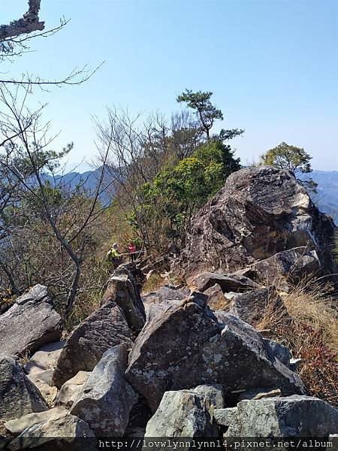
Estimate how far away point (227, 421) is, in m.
2.574
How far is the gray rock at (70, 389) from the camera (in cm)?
320.6
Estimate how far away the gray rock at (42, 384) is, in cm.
377.6
